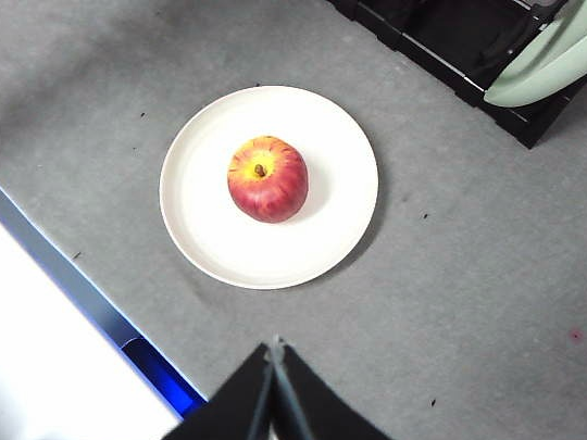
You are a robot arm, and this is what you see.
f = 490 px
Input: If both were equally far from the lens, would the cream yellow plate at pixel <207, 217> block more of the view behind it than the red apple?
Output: Yes.
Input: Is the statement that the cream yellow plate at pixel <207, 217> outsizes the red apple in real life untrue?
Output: No.
